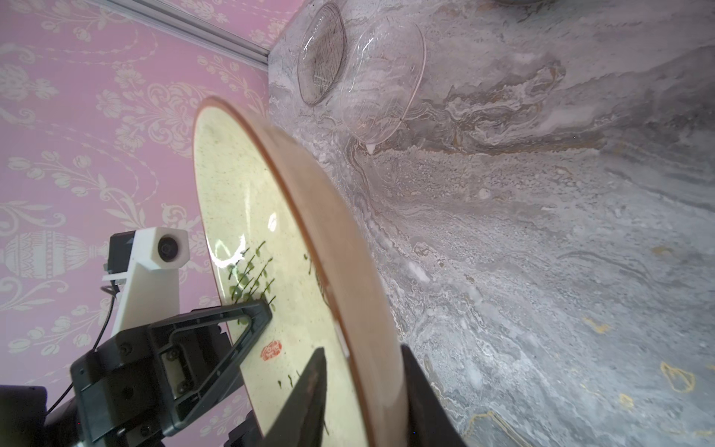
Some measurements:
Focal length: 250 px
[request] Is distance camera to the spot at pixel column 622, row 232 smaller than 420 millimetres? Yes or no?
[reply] Yes.
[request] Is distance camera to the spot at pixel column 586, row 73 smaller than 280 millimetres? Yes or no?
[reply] Yes.
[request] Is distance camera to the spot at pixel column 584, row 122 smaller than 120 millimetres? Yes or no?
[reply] No.
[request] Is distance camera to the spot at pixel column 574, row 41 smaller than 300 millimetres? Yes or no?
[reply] Yes.
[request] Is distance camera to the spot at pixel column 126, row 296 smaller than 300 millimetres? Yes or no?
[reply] Yes.
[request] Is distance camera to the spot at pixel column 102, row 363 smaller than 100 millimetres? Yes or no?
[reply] No.
